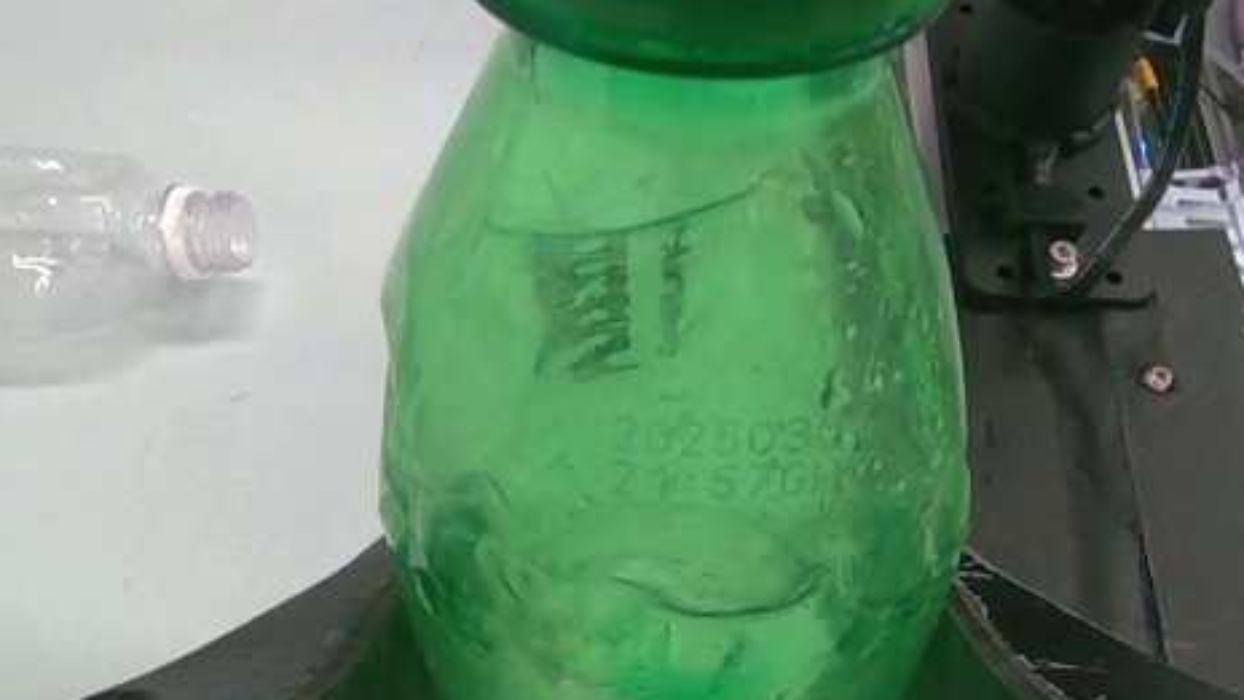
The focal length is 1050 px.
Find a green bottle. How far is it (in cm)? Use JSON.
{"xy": [676, 430], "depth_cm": 8.2}
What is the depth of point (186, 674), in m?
0.084
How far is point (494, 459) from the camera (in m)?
0.087
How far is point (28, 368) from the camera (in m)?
0.360
